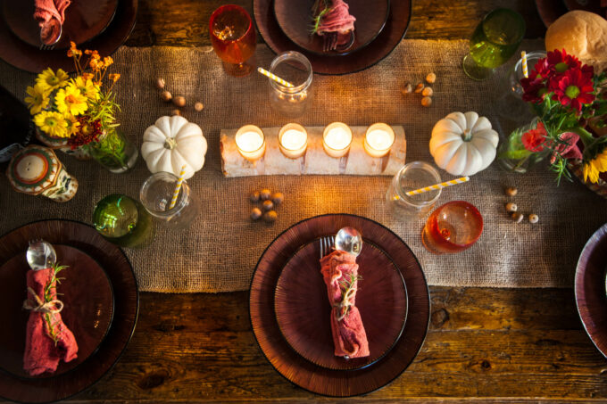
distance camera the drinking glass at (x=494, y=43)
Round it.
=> About 82 centimetres from the camera.
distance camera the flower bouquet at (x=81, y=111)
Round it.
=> About 67 centimetres from the camera.
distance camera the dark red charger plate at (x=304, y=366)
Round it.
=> About 73 centimetres from the camera.
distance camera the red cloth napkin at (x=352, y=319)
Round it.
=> About 72 centimetres from the camera.
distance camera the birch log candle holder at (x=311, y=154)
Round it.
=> About 83 centimetres from the camera.
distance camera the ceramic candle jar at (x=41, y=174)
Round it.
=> About 74 centimetres from the camera.
